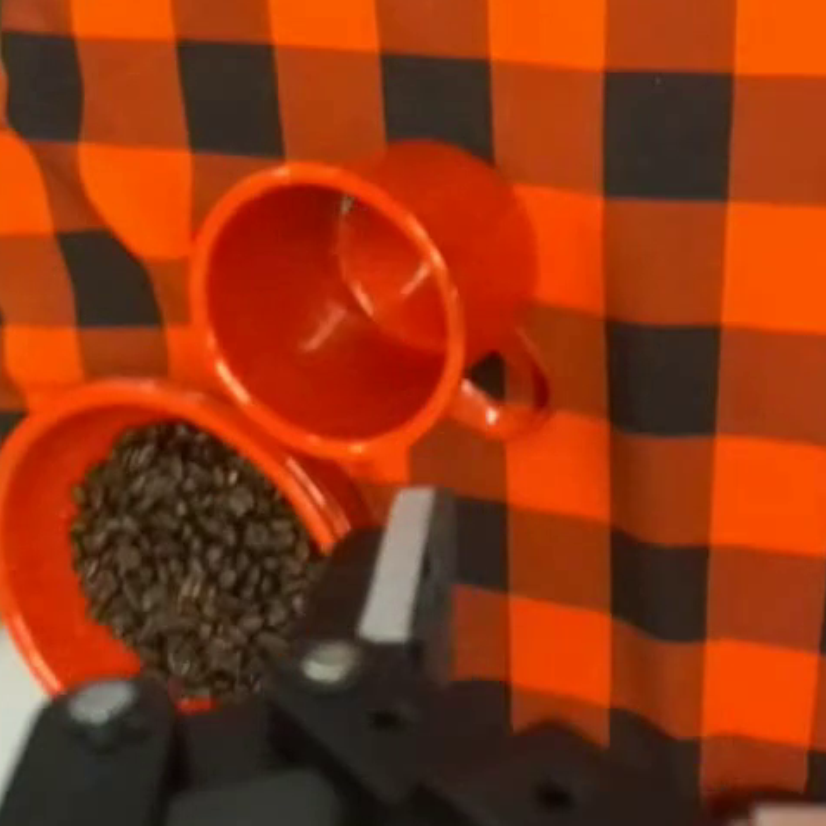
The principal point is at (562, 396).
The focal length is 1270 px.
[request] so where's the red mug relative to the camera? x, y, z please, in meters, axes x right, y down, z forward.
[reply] (-0.026, -0.048, 0.377)
